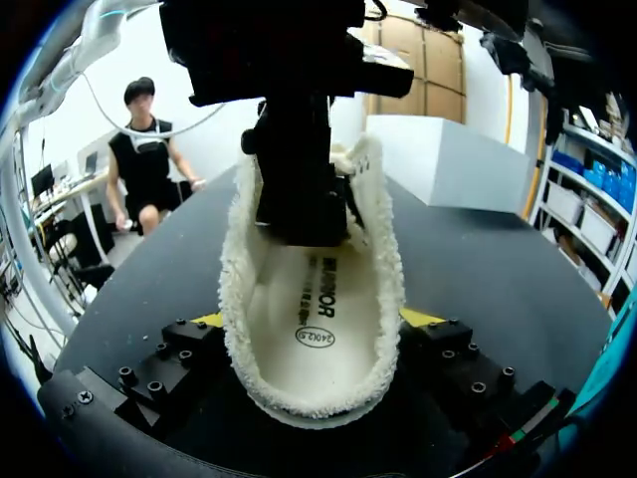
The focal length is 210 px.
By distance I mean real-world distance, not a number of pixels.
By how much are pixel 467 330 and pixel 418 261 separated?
12.3 centimetres

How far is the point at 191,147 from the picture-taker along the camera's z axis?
1350mm

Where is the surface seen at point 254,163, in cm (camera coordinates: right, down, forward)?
(-3.2, -3.6, 9.8)

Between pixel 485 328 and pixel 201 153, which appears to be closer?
pixel 485 328

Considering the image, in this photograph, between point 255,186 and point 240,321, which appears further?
point 255,186

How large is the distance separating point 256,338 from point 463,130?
358mm

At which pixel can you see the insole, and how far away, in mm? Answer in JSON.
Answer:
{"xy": [309, 308], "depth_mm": 100}

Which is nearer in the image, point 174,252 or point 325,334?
point 325,334

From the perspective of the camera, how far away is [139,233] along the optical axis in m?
0.961

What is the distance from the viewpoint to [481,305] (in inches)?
4.94

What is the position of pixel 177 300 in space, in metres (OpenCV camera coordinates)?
(-0.103, 0.048, 0.125)

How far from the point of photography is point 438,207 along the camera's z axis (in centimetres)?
30.1

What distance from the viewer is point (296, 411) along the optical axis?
0.160ft

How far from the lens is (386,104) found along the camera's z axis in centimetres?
112.4

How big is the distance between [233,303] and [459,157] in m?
0.350

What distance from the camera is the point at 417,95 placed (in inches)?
42.43

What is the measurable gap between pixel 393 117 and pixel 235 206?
428 millimetres

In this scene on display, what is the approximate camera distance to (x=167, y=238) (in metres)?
0.196
